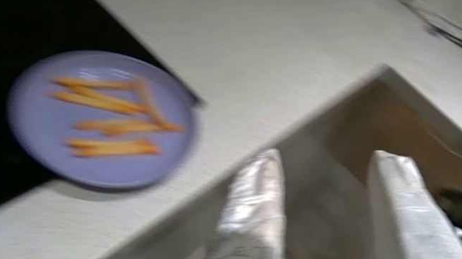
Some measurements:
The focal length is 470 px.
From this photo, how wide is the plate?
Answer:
216 millimeters
